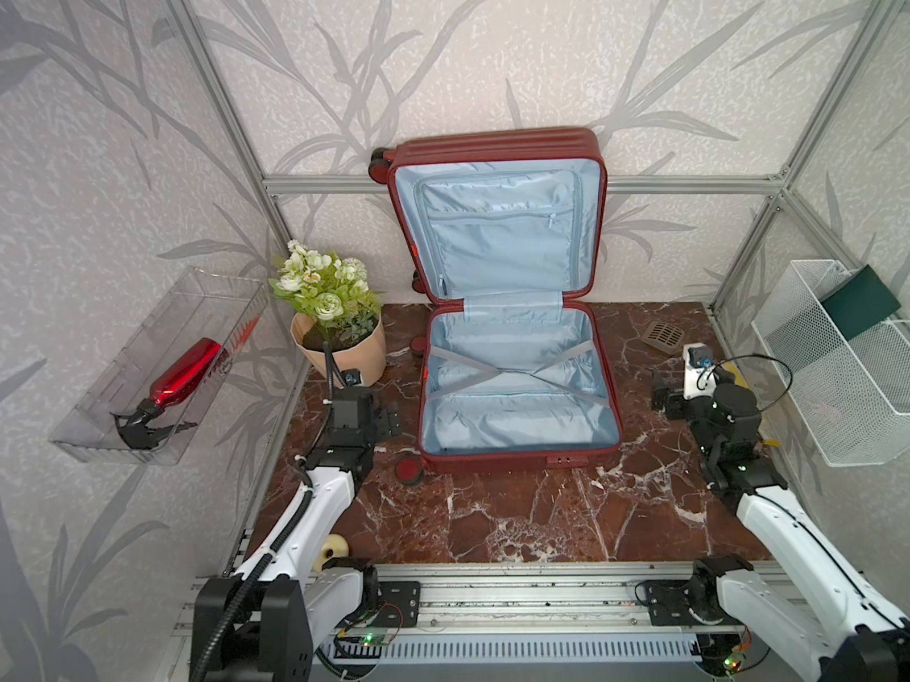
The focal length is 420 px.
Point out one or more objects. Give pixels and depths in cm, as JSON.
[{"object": "dark green card", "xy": [857, 304], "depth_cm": 74.4}, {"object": "white wire mesh basket", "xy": [856, 381], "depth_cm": 64.6}, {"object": "white green artificial flowers", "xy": [351, 306], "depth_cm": 98.0}]
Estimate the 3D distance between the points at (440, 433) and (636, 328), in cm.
61.7
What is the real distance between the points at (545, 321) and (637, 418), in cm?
33.5
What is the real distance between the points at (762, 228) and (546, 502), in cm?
84.5
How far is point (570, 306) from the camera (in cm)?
107.3
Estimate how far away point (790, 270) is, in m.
0.796
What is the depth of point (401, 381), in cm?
107.0
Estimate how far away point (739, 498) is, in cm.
56.6
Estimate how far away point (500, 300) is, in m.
1.102
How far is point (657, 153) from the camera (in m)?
0.933
